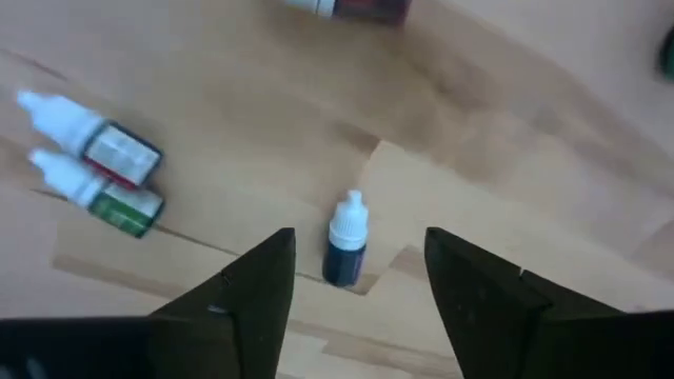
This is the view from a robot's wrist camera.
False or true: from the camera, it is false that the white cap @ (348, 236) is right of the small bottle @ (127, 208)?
false
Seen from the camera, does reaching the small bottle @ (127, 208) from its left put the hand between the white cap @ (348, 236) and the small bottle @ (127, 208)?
no
